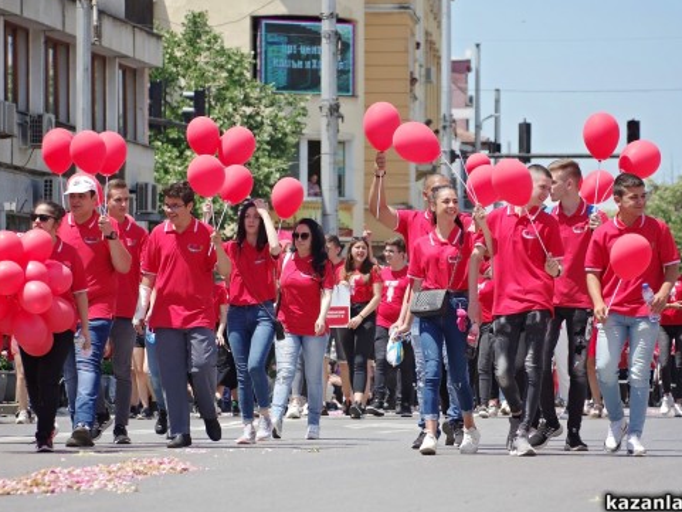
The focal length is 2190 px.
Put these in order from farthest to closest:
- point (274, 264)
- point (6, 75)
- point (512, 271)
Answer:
point (6, 75) → point (274, 264) → point (512, 271)

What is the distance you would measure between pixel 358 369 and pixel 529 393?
37.5 ft

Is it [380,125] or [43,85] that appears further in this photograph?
[43,85]

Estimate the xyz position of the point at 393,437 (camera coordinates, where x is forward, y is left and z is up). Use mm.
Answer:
(19521, -469, -1621)

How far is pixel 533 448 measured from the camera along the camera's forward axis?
1593 cm

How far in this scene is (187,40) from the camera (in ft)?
179

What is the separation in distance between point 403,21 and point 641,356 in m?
53.4

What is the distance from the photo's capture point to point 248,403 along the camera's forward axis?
59.3 ft

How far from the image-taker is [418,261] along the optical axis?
52.8 ft

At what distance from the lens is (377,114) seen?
16403 millimetres

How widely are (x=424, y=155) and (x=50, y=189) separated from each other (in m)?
25.2

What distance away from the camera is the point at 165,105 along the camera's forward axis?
5271 cm

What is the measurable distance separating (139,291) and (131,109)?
3052cm

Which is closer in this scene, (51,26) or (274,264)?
(274,264)

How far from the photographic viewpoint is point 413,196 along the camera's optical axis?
7331cm

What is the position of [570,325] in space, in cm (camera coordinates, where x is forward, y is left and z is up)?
(1667, -175, -53)

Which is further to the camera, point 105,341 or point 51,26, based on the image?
point 51,26

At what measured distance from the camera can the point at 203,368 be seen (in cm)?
1661

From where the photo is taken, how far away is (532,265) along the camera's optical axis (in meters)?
15.5

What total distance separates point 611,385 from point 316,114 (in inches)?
1988

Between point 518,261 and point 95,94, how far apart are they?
97.5 feet

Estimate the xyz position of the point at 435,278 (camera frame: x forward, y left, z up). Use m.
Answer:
(15.94, -0.69, -0.17)

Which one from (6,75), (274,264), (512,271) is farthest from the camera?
(6,75)
